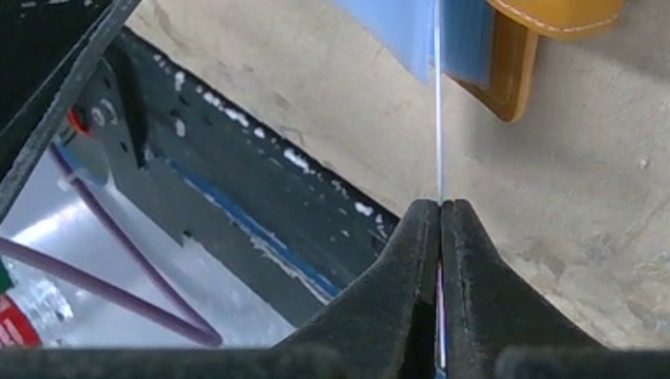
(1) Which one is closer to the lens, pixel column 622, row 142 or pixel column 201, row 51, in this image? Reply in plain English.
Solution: From the camera's viewpoint, the closer of pixel column 622, row 142 and pixel column 201, row 51 is pixel column 622, row 142.
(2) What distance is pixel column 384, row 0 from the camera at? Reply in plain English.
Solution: The camera sees pixel column 384, row 0 at a depth of 18.5 cm.
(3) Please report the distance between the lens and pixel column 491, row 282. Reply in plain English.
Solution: The distance between the lens and pixel column 491, row 282 is 9.9 cm.
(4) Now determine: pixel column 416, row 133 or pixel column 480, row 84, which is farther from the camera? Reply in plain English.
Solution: Given pixel column 416, row 133 and pixel column 480, row 84, the farther one from the lens is pixel column 416, row 133.
